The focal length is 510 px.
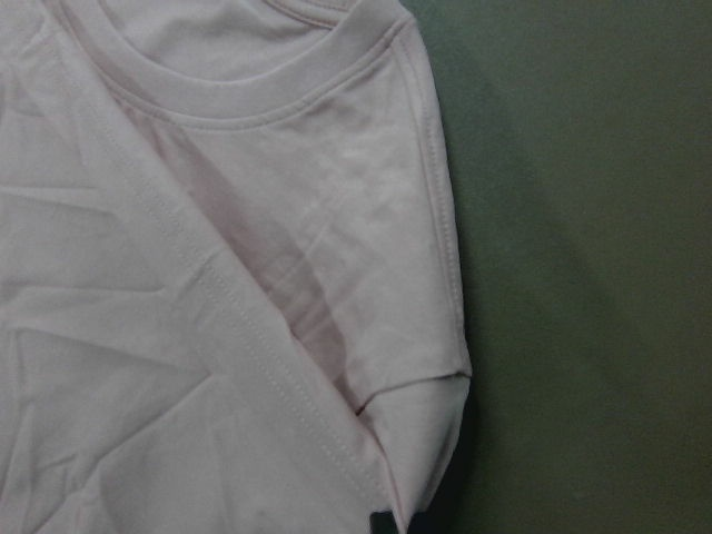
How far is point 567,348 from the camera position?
188 mm

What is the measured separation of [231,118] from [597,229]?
15.1cm

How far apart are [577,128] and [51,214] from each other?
0.22 metres

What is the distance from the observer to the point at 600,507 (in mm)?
183

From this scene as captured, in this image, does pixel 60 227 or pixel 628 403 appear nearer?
pixel 628 403

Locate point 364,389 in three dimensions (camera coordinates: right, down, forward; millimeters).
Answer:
(3, 46, 189)

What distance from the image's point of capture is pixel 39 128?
0.732ft

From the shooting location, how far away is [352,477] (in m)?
0.17

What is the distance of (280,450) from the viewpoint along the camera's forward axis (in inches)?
7.60

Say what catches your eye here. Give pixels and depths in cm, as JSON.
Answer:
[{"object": "collar", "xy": [256, 90], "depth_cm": 21.0}]

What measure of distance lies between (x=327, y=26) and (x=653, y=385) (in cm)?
18.5

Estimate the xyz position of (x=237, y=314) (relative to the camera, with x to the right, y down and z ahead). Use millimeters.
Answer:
(-46, 19, 196)

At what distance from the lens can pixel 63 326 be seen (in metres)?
0.22

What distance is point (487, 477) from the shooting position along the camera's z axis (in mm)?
188

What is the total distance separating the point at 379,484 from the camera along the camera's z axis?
172mm

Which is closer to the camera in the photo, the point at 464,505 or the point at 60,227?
the point at 464,505

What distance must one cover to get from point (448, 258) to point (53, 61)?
19.1 cm
